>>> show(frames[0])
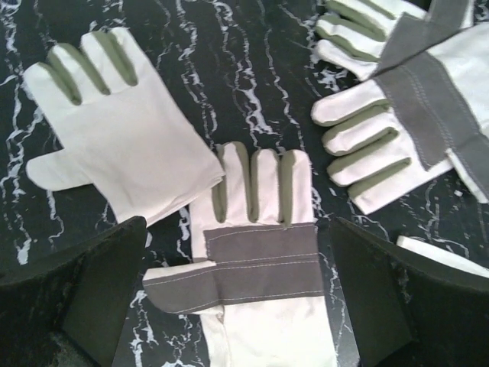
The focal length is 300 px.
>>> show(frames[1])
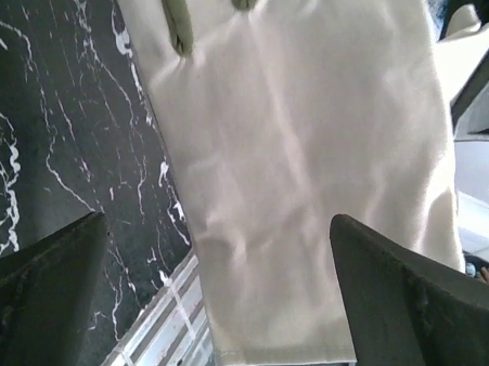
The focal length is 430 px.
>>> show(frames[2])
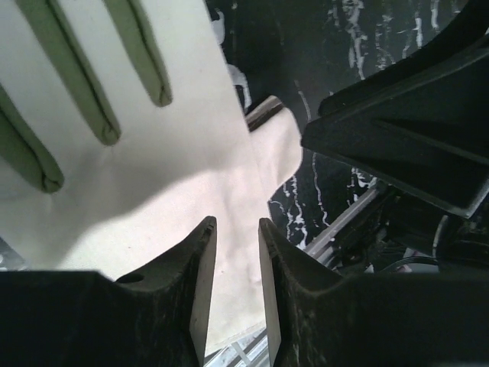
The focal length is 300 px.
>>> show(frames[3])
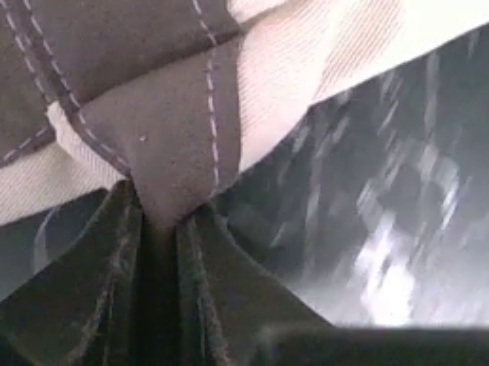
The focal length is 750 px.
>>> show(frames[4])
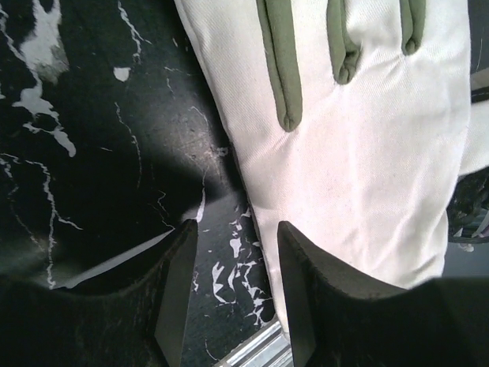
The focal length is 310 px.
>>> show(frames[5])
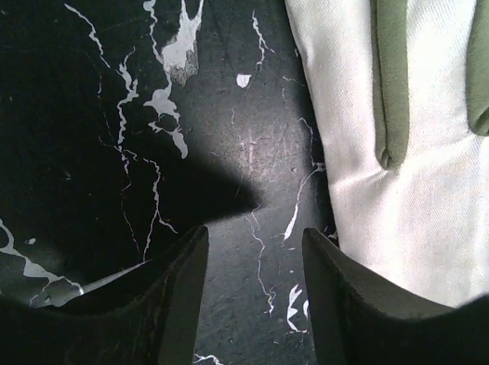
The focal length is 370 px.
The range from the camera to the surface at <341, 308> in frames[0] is 31 cm.
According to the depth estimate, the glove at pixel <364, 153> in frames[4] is 19 cm from the camera.
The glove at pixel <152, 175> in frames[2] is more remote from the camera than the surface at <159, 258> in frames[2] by 7 cm.
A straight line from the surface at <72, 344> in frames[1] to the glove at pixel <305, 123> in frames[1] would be 12 cm long.
